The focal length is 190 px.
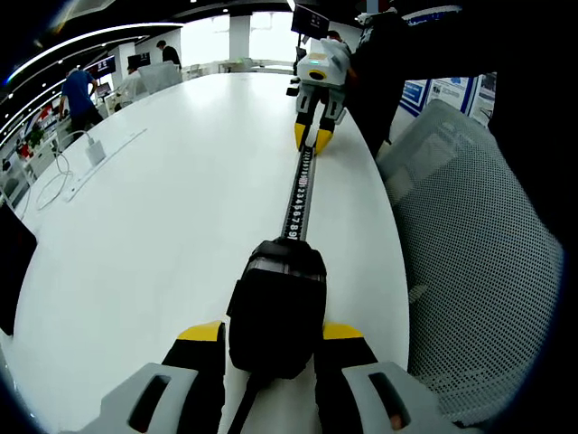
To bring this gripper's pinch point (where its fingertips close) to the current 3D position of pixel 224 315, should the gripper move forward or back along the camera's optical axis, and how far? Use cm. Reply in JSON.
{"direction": "forward", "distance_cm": 3.0}

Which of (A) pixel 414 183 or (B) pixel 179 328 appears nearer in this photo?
(B) pixel 179 328

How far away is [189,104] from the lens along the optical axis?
527 mm

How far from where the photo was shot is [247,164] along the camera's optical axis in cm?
28.2

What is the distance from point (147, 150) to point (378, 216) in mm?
439

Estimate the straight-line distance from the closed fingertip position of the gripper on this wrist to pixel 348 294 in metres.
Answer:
0.080

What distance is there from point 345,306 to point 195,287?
5.41 inches

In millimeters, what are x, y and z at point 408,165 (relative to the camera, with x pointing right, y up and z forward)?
(234, 115, 275)

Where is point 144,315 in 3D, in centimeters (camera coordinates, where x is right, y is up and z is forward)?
(-12.2, -7.8, 13.2)

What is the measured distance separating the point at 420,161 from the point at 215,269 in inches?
13.71

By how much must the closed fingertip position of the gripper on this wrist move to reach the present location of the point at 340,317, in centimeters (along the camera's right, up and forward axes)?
(5.2, -2.0, 3.6)

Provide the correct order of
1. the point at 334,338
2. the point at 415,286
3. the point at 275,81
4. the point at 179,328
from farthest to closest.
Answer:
the point at 275,81
the point at 415,286
the point at 179,328
the point at 334,338

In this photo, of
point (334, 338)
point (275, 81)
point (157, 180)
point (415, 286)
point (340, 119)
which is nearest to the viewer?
point (334, 338)

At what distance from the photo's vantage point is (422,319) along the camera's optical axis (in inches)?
6.03

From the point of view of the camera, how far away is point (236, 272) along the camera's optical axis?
0.564 ft

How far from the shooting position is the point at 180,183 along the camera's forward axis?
244mm

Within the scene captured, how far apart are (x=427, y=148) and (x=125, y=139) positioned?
27.01 inches

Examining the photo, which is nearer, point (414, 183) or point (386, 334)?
point (386, 334)

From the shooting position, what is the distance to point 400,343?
13.4cm

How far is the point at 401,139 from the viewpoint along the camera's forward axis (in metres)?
0.285

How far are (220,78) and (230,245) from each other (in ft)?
4.608

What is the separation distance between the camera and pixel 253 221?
0.693 feet

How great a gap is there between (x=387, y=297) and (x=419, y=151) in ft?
0.880

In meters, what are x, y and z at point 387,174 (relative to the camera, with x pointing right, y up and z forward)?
(0.211, 0.106, 0.319)

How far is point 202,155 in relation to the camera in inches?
11.56

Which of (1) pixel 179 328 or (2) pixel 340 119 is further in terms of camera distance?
(2) pixel 340 119

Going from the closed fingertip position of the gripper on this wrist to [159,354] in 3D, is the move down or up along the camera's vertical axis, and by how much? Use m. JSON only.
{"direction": "down", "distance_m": 0.047}
